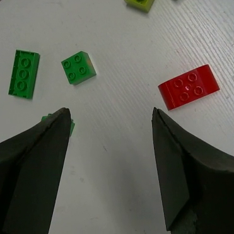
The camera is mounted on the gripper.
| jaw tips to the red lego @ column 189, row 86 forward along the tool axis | 9.0 cm |
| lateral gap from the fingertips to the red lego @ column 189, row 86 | right: 8.0 cm |
